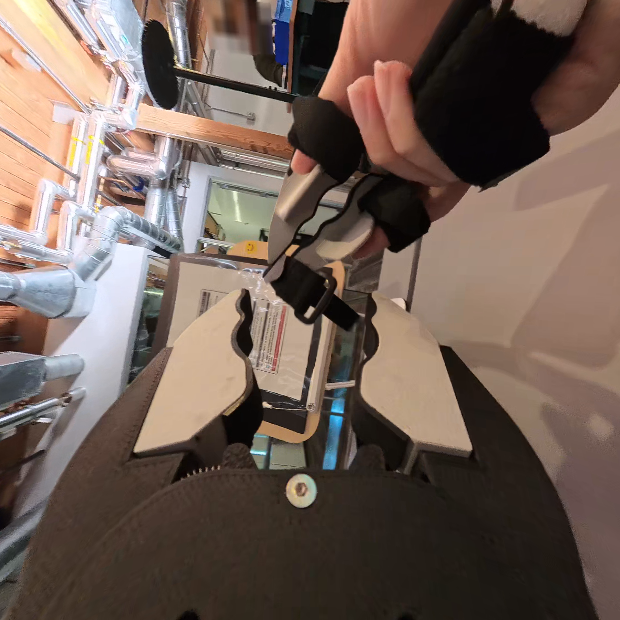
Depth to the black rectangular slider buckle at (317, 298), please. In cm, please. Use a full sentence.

The depth of the black rectangular slider buckle at (317, 298) is 12.7 cm.

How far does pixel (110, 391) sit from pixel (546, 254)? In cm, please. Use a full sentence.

Measured in 3D, the distance from pixel (546, 254) to pixel (110, 391) is 330.6 cm.

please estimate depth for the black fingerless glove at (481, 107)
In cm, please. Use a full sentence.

Relative to the camera, the black fingerless glove at (481, 107) sits at a depth of 6.7 cm.

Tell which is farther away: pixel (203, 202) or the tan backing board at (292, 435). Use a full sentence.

Of pixel (203, 202) and the tan backing board at (292, 435), the one farther from the camera is pixel (203, 202).

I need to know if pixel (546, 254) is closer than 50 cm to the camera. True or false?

true

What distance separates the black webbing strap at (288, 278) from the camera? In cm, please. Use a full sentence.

The black webbing strap at (288, 278) has a depth from the camera of 13.9 cm.

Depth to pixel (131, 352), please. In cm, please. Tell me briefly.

Along the camera's viewing axis, pixel (131, 352) is 264.5 cm out.

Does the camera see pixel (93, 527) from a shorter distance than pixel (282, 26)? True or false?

true

